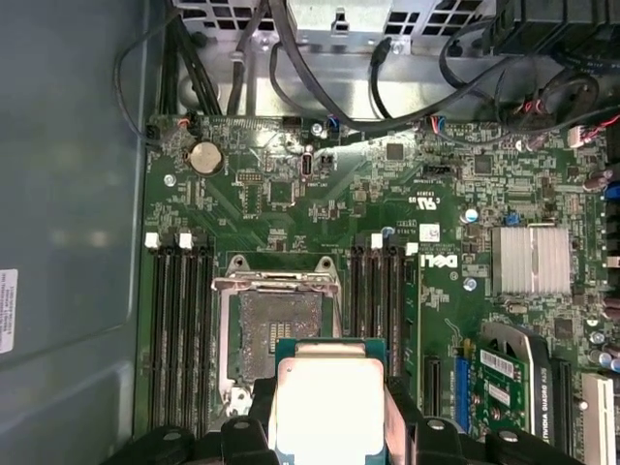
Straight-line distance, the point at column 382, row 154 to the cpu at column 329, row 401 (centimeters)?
16.4
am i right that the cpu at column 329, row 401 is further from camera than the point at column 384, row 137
no
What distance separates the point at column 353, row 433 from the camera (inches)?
5.7
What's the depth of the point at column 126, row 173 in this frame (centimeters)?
22.7
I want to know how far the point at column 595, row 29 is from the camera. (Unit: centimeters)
18.6
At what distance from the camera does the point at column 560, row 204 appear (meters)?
0.251
